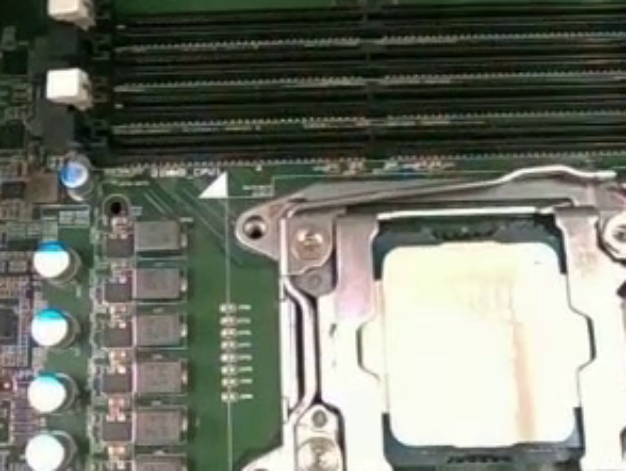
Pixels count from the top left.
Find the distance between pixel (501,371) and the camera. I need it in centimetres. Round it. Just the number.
18
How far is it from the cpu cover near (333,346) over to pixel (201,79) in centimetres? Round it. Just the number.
7
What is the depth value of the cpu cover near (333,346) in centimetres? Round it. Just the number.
18
